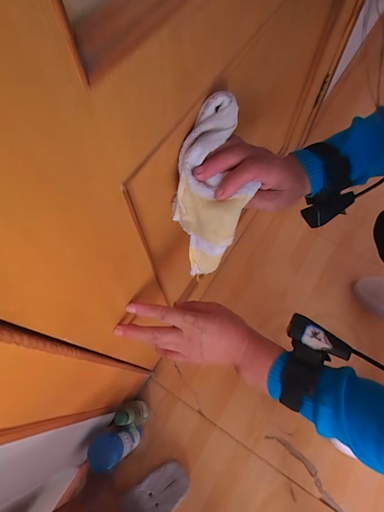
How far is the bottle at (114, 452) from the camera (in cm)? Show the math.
Edges: (91, 471), (140, 426)
True size ≈ 13.3 cm
Apparent size = √((140 - 91)² + (471 - 426)²) = 67 px
Focal length ≈ 300 px
Distance = focal length · true size / apparent size = 300 · 13.3 / 67 = 59.6 cm
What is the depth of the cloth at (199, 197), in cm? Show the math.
Edges: (229, 91), (207, 274)
True size ≈ 19.8 cm
Apparent size = √((229 - 207)² + (274 - 91)²) = 184 px
Distance = focal length · true size / apparent size = 300 · 19.8 / 184 = 32.3 cm
